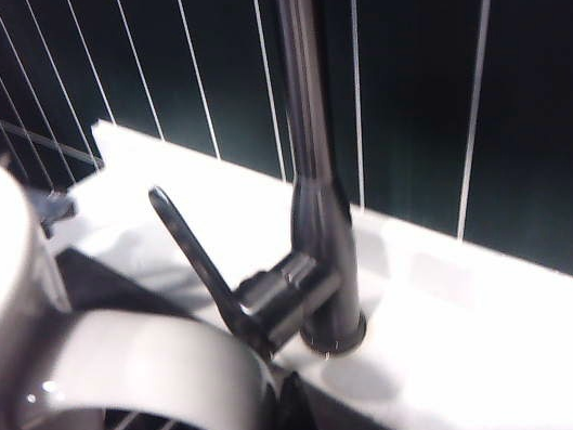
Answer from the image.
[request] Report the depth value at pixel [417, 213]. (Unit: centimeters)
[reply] approx. 35.4 centimeters
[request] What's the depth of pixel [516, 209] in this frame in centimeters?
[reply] approx. 29.6 centimeters
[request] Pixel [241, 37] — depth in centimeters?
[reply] approx. 35.6 centimeters
